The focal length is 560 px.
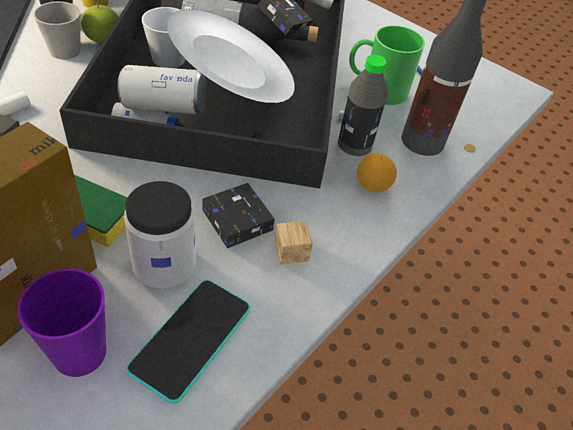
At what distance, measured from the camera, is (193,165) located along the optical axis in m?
0.881

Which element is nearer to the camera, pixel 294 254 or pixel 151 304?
pixel 151 304

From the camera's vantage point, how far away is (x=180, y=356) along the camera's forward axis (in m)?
0.665

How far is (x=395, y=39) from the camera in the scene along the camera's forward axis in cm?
103.9

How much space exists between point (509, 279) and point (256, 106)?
97.3 centimetres

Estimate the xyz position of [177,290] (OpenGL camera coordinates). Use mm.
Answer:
(-142, -98, -734)

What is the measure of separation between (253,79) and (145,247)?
0.407 metres

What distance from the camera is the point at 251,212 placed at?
2.625 ft

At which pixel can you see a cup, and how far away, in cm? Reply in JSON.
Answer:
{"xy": [66, 314], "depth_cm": 65.1}

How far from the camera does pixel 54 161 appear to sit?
22.89 inches

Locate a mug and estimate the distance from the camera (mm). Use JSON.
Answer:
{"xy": [396, 61], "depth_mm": 977}

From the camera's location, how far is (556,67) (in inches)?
92.76

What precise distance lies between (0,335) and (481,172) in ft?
2.538

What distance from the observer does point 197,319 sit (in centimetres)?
69.9

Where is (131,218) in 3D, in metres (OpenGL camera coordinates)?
(-0.178, -0.005, -0.648)

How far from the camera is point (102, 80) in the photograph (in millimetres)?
963

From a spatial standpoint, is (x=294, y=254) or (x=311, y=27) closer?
(x=294, y=254)

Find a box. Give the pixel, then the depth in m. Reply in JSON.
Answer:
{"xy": [285, 15], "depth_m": 1.049}

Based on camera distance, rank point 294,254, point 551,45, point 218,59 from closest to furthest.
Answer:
point 294,254
point 218,59
point 551,45

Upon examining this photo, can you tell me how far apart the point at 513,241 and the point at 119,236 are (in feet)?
4.207
